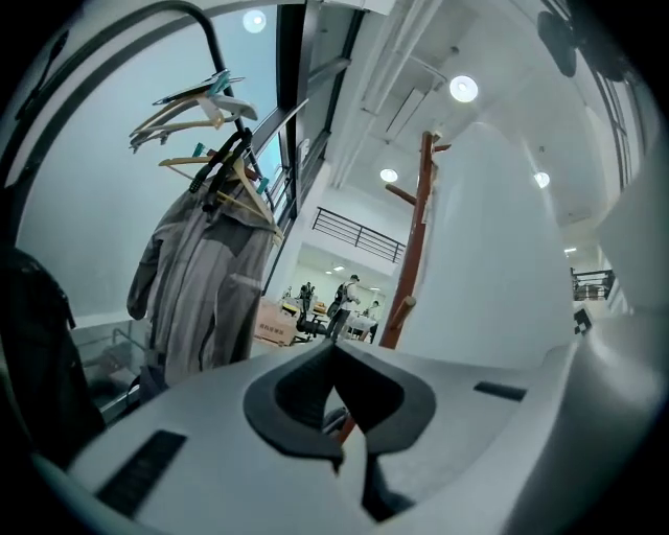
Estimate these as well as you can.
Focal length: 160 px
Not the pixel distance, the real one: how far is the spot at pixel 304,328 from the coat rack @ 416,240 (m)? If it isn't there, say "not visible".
2.7 m
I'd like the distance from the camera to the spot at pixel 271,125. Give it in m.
1.0 m
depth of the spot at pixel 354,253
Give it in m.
5.1 m
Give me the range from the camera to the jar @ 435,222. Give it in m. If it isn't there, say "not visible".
not visible
